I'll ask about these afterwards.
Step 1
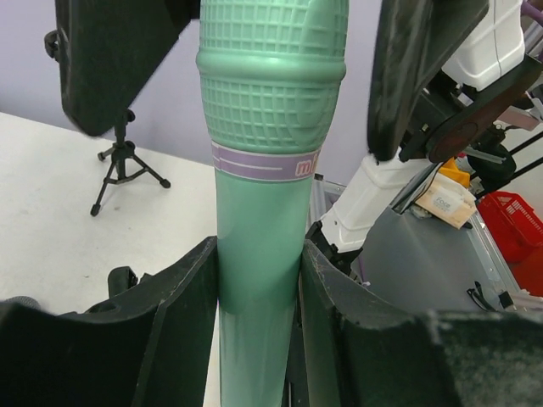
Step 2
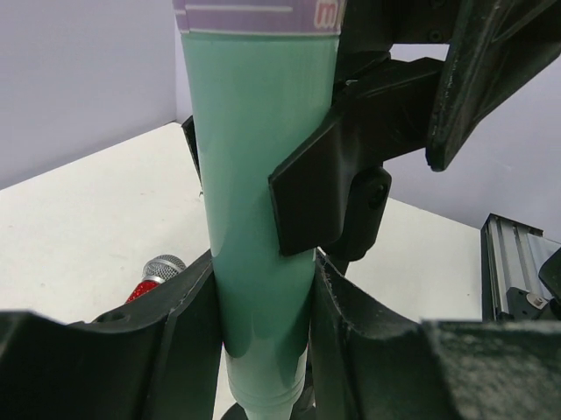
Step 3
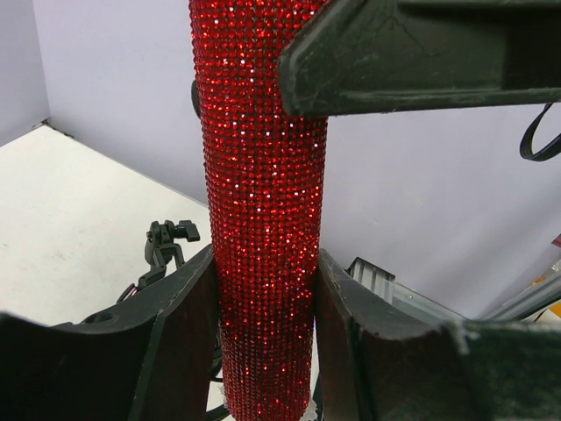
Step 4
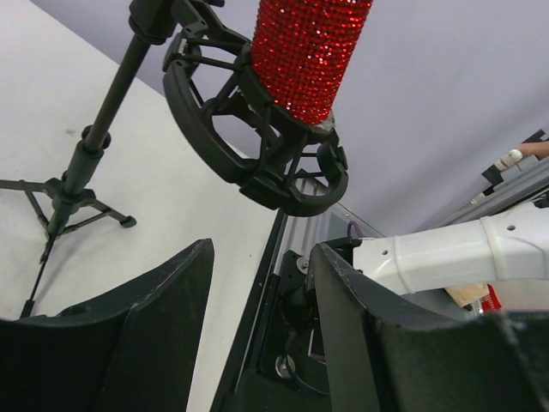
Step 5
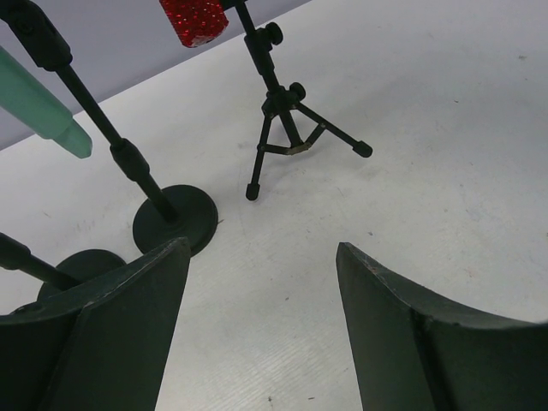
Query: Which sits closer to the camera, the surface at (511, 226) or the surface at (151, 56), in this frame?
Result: The surface at (511, 226).
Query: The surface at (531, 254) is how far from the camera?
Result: Approximately 35.5 cm.
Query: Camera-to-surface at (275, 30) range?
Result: Approximately 33.0 cm.
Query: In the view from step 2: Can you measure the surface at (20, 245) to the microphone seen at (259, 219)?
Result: Approximately 47.2 cm.
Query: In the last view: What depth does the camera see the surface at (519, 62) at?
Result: Approximately 51.0 cm.
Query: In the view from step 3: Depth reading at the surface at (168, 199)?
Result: Approximately 69.0 cm.
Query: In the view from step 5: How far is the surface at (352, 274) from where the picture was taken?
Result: Approximately 12.2 cm.
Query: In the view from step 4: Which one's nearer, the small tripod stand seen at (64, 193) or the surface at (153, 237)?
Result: The small tripod stand seen at (64, 193).
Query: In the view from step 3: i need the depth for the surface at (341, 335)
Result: Approximately 7.2 cm.
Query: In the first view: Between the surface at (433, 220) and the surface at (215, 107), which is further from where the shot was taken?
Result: The surface at (433, 220).
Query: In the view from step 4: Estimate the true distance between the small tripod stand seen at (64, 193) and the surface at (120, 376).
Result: Approximately 28.1 cm.
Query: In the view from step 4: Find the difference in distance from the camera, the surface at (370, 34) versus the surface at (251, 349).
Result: Approximately 8.0 cm.
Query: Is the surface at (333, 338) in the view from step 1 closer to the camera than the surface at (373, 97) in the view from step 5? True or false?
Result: True.
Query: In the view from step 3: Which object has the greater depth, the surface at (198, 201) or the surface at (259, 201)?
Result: The surface at (198, 201).
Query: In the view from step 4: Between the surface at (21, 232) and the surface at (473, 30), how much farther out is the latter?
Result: Approximately 13.6 cm.
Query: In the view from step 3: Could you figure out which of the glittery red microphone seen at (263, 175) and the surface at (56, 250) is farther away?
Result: The surface at (56, 250).
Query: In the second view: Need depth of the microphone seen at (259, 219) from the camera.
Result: Approximately 9.6 cm.
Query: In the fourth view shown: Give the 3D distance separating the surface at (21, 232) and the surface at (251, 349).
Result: Approximately 29.3 cm.
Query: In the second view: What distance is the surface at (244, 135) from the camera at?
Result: Approximately 8.6 cm.
